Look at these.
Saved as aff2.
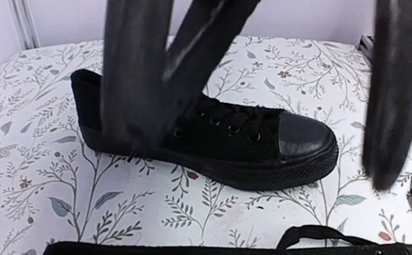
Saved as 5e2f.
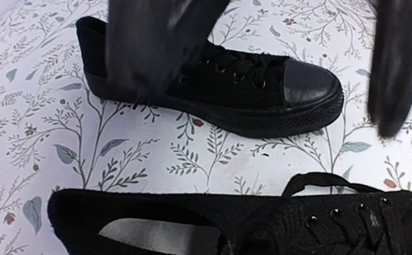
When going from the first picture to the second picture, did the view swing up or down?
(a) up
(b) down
(b)
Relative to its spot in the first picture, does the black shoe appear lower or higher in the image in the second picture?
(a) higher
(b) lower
(a)
